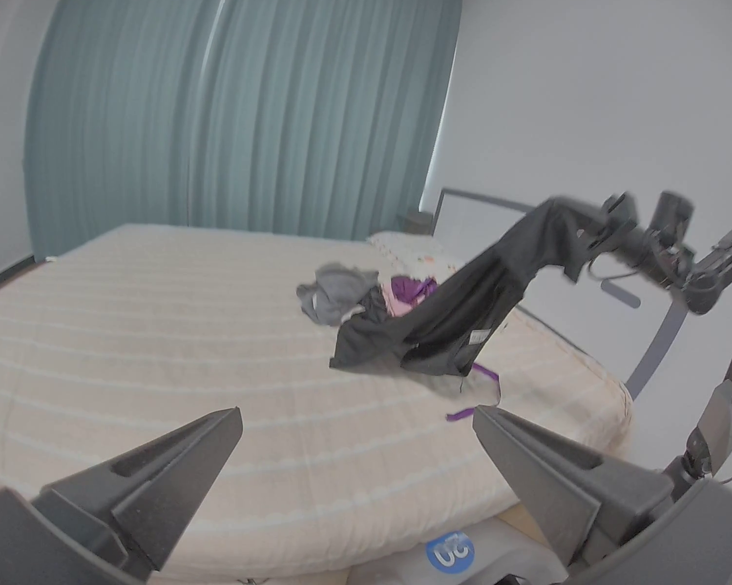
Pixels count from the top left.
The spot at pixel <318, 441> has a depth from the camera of 34.9 centimeters.
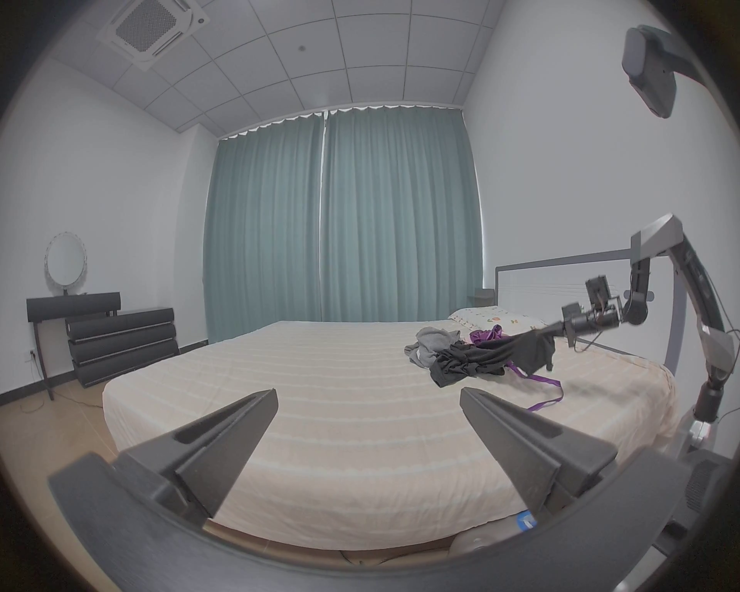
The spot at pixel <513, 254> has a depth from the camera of 136.4 centimeters.
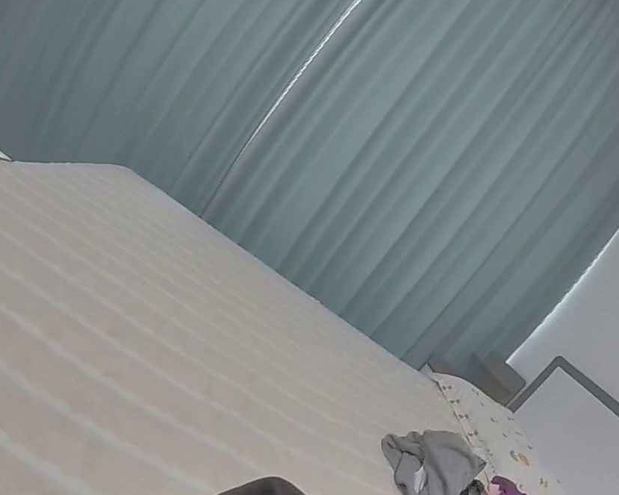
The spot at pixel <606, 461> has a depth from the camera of 100.9 centimeters.
